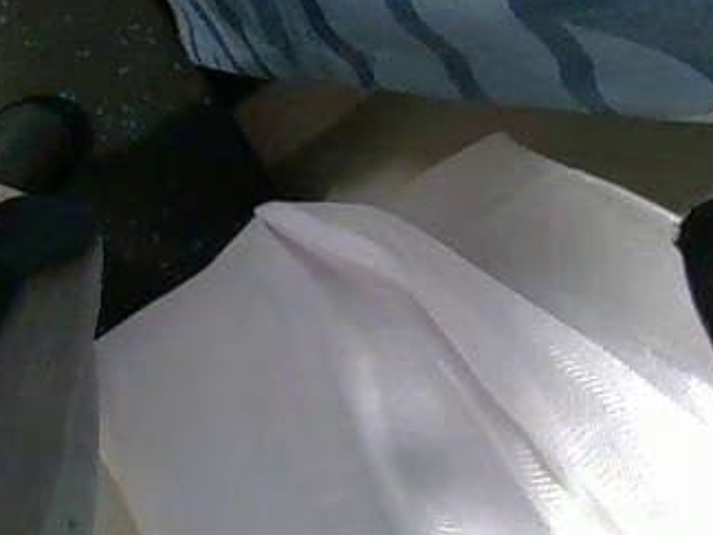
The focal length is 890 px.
<question>the depth at point column 47, row 78, in inches? Answer in JSON.</question>
<answer>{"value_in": 22.9}</answer>
<question>Has point column 51, row 441 got more than 1 inch of space between it and the camera? Answer in JSON.</question>
<answer>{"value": true}</answer>
<question>From where this photo was taken, how far away is point column 700, row 300, in inches? Answer in JSON.</question>
<answer>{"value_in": 4.4}</answer>
<question>Tell me the distance from the viewpoint to point column 223, row 51. Report lengths in inches. Answer in JSON.</question>
<answer>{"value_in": 19.8}</answer>
